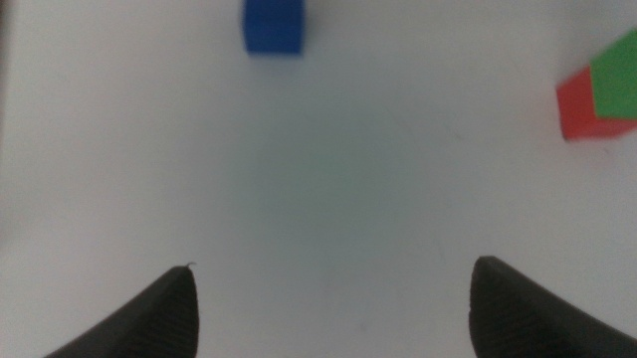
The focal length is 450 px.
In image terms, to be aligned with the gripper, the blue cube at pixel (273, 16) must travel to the right.
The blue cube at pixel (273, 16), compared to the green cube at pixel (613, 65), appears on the left side in the image.
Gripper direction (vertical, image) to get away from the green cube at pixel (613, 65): down.
